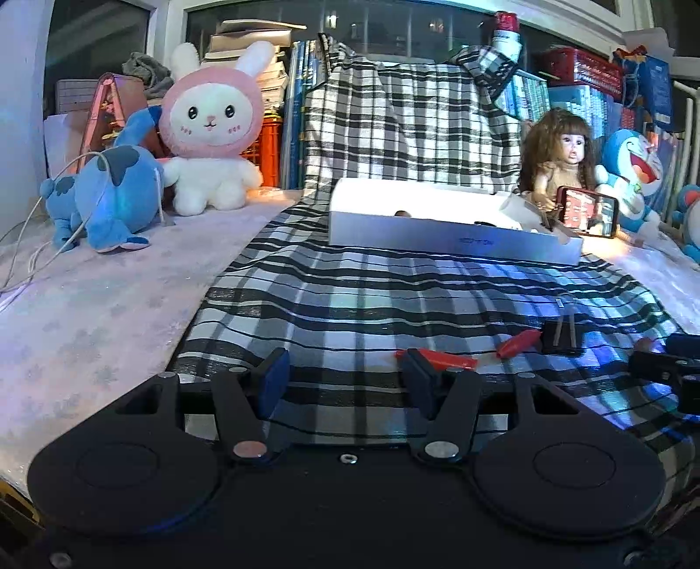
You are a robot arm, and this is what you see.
- what is distance of the spot at pixel <499, 115> to the camera
(in cm) Roughly is fine.
- 49 cm.
- What's the distance from my viewpoint to the pink rabbit plush located at <210, 131> in cm? Roughly is fine.
- 41 cm.
- How far off is the blue plush located at <105, 197> from the pink rabbit plush located at <210, 131> in cm? Roughly is fine.
- 18 cm.
- Now determine: the blue plush located at <105, 197> or the spot at pixel <325, 351>, which is farther from the camera?
- The blue plush located at <105, 197>.
- what is distance of the spot at pixel <87, 272> to the camera
(in cm) Roughly is fine.
- 25 cm.
- Find the distance between the black binder clip located at <562, 337> and the camera. (in cm) Roughly is fine.
- 18 cm.
- Between the white shallow box located at <451, 239> and the spot at pixel <288, 299>, what's closest to the camera?
- The spot at pixel <288, 299>.
- Is it the spot at pixel <477, 357> or the spot at pixel <490, 56> that's closer to the camera?
- The spot at pixel <477, 357>.
